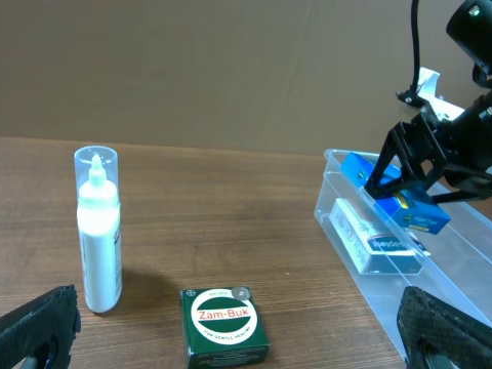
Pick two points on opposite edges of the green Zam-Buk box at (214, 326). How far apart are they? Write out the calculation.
True span ≈ 6.5 cm
Edge pixels: (183, 330), (262, 322)
Span in pixels = sqrt((262 - 183)^2 + (330 - 322)^2) = 79 px
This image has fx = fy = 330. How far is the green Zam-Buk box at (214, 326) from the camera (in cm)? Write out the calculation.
Distance from the camera = focal length * true span / span in pixels = 330 * 6.5 / 79 = 27.2 cm
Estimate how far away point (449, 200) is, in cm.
36.9
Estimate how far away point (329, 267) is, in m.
0.395
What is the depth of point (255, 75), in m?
0.578
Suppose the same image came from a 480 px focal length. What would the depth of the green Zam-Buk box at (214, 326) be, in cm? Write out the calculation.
Distance from the camera = focal length * true span / span in pixels = 480 * 6.5 / 79 = 39.5 cm
